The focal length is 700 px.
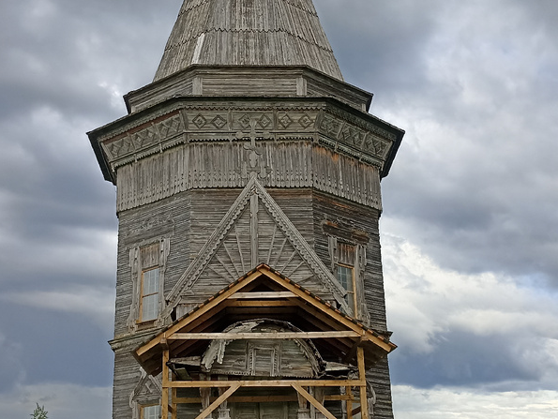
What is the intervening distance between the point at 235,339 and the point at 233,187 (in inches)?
291

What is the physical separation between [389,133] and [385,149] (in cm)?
53

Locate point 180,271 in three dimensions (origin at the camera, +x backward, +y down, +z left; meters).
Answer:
(-19.24, 1.67, 2.71)

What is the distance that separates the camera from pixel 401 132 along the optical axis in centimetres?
2311

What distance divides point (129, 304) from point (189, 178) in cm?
410

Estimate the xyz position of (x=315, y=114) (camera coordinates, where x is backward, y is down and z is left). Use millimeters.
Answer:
(-20303, -2782, -1053)

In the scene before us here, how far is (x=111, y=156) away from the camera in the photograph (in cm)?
2237

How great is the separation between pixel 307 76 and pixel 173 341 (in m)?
11.0

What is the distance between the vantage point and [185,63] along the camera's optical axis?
72.6 ft

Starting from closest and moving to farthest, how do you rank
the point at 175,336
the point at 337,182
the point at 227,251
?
the point at 175,336
the point at 227,251
the point at 337,182

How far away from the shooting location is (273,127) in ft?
66.5

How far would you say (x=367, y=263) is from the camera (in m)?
21.0

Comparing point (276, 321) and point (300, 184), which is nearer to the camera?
point (276, 321)

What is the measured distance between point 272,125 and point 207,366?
924 cm

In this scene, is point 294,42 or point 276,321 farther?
point 294,42

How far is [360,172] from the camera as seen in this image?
21.7 m

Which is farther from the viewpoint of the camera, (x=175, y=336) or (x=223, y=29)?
(x=223, y=29)

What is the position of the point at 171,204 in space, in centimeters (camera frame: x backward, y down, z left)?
(-2018, -16, 313)

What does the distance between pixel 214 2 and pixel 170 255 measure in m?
9.14

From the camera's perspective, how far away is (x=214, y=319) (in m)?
12.9

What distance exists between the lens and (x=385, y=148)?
22.7 metres

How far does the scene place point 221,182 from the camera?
19722 millimetres

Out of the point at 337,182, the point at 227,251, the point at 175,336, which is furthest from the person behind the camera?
the point at 337,182
